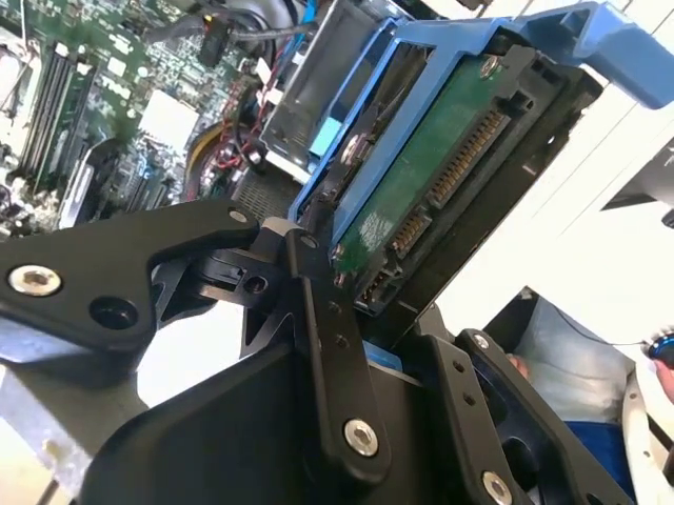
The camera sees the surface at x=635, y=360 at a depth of 89.2 centimetres.
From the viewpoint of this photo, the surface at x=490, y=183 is 9.9 centimetres away.
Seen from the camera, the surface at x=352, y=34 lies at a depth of 30.0 centimetres.
